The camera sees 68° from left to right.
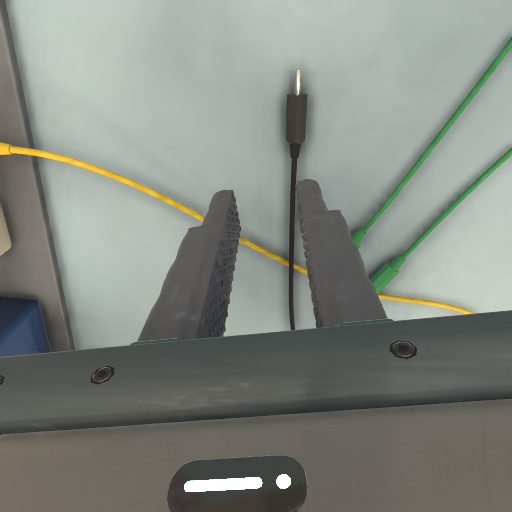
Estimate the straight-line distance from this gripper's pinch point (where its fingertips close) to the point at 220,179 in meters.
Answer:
0.070

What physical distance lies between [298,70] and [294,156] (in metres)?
0.050

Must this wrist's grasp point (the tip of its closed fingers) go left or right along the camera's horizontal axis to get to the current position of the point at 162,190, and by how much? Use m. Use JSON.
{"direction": "left", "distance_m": 0.072}

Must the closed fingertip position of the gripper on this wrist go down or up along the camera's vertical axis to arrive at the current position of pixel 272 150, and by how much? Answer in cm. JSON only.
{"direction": "up", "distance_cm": 4.3}

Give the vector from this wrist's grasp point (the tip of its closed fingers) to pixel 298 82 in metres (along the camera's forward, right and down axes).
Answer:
(0.019, 0.019, -0.075)

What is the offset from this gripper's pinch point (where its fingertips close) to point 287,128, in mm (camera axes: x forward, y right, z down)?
(31, 13, -52)

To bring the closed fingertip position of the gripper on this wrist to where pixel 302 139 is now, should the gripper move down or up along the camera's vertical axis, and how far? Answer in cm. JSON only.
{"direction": "up", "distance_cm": 4.6}

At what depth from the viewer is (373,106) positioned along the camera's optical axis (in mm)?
237

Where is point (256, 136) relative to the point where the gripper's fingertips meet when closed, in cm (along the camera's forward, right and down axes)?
(4.3, -0.6, -5.1)

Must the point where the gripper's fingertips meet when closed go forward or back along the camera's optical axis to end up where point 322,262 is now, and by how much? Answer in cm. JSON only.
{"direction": "back", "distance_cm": 8.4}

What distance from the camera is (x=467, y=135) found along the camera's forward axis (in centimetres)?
24.3

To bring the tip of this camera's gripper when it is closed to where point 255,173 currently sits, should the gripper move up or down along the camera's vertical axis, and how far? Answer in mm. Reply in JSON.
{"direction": "up", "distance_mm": 29}

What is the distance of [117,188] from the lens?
271mm

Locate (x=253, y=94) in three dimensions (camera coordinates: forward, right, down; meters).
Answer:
(0.237, -0.002, -0.100)

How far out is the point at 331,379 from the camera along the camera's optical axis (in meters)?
0.067

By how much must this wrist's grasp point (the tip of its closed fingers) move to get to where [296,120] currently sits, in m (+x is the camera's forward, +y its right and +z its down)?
(0.025, 0.018, -0.055)

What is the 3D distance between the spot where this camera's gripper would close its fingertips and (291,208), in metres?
0.061

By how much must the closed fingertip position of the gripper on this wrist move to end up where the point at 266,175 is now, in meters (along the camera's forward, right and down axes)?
(0.055, 0.001, -0.028)
